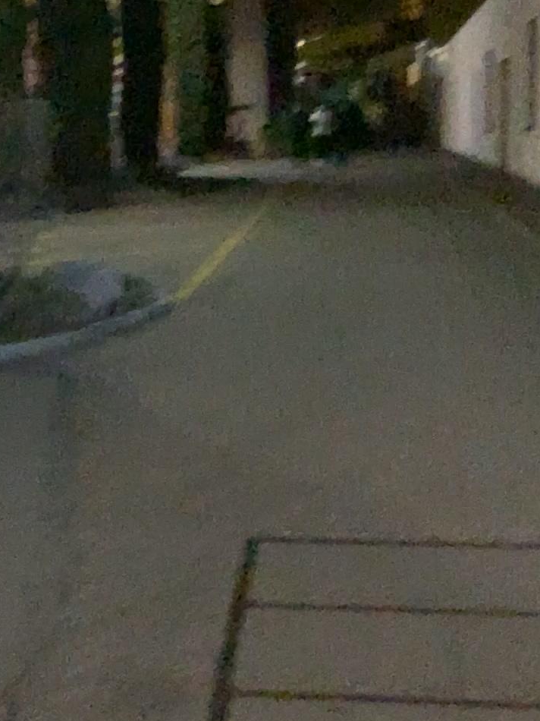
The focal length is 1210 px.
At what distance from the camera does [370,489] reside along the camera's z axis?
4453 mm

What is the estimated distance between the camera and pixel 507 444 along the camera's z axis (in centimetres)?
494

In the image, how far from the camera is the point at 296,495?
4.41m

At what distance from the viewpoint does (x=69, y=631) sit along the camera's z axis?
3320 millimetres

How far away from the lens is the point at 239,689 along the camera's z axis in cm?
299

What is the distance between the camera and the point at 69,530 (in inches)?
162

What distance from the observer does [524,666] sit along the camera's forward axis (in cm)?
310

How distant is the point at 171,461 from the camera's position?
4829 millimetres

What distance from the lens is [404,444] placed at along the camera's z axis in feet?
16.3
